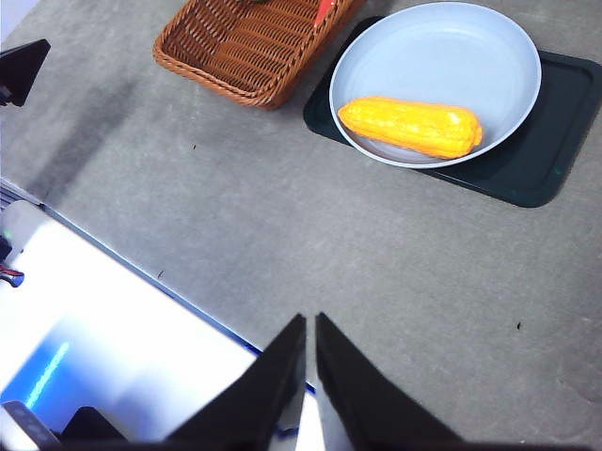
1. What's the camera-distance offset of the spot at pixel [164, 163] beyond the spot at pixel [39, 412] (cm)?
8.6 centimeters
2. What's the camera-distance offset of the spot at pixel [76, 49] beyond the spot at pixel [353, 77] (cm)?
20.3 centimeters
3. What's the camera-distance offset of the spot at pixel [285, 126] beyond the spot at pixel [347, 223] (cm)?
6.9 centimeters
